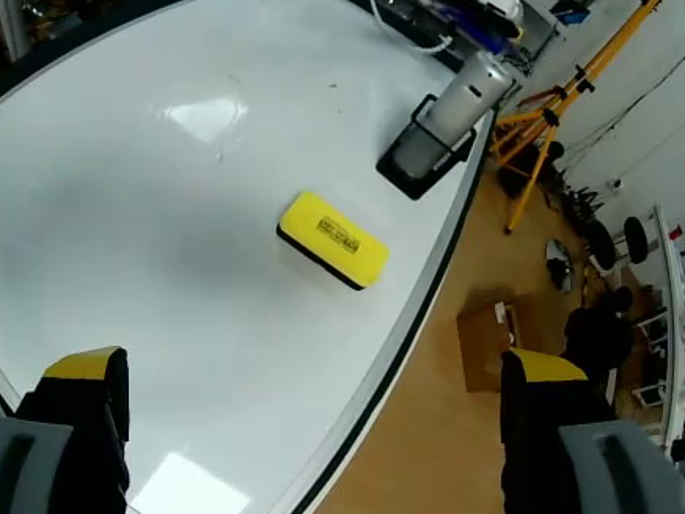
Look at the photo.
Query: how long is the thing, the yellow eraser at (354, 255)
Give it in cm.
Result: Around 10.9 centimetres long.
